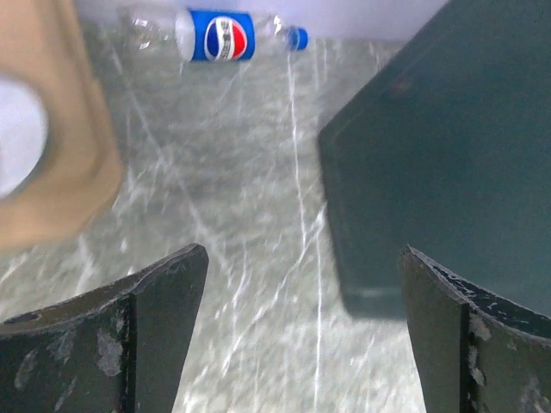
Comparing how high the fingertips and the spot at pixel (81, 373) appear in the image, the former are higher.
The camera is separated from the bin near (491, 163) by 27 cm.
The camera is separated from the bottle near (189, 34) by 40 cm.
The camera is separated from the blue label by 42 cm.
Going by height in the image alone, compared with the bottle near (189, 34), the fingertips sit lower.
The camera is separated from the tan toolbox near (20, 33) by 17 cm.
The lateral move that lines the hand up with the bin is 13 cm to the right.
